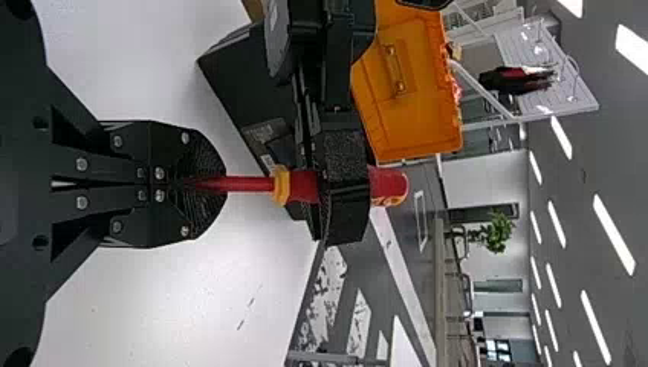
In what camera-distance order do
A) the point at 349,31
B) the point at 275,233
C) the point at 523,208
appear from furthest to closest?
the point at 523,208
the point at 275,233
the point at 349,31

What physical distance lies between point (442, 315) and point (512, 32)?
20.461ft

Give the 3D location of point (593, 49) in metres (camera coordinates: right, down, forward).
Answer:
(3.423, -1.714, 4.257)

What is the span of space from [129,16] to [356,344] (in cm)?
291.1

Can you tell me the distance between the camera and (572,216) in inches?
236.81

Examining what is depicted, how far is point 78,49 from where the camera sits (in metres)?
0.32

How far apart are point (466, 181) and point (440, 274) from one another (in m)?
3.13

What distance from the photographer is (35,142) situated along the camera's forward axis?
0.11 meters

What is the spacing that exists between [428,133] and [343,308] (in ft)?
7.34

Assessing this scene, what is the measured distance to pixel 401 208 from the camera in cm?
505.8

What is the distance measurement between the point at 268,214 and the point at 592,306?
7212 millimetres

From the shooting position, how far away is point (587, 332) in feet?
20.17

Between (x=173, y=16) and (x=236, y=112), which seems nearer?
(x=173, y=16)

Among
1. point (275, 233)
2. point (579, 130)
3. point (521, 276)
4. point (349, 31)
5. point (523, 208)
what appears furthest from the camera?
point (521, 276)

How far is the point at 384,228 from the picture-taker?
4.05 meters

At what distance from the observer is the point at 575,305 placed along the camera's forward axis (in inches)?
260.75

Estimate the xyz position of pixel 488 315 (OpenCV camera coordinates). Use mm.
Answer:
(5166, 4347, 10704)

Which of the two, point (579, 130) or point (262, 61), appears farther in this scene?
point (579, 130)

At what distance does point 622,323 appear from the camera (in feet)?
14.99

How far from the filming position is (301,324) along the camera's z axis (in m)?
2.04

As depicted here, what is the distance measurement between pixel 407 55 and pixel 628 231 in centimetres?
496.2

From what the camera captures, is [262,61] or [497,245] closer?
[262,61]

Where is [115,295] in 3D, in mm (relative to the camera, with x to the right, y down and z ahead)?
(-211, 112, 324)
